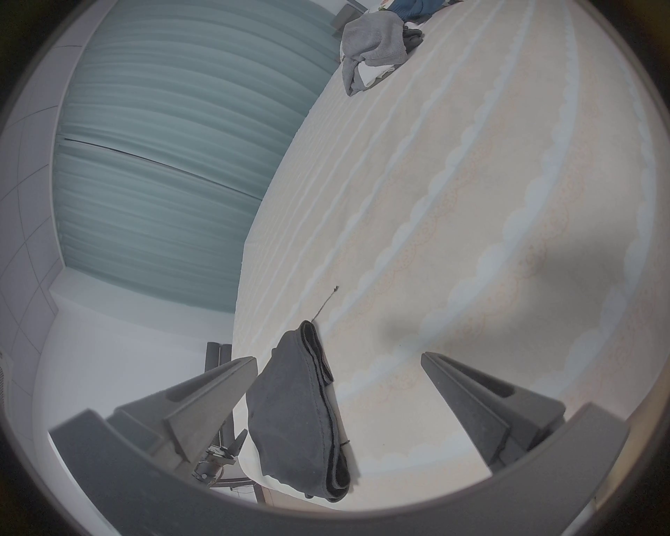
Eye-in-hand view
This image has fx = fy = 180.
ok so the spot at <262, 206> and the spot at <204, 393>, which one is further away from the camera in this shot Comparing how far the spot at <262, 206> and the spot at <204, 393> are from the camera, the farther is the spot at <262, 206>.
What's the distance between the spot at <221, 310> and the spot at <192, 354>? A straight line from the spot at <221, 310> to the spot at <192, 354> would be 27.5 in long.
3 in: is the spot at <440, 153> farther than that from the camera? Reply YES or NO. YES.
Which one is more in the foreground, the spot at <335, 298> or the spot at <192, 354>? Looking at the spot at <335, 298> and the spot at <192, 354>, what sits nearer the lens is the spot at <335, 298>.
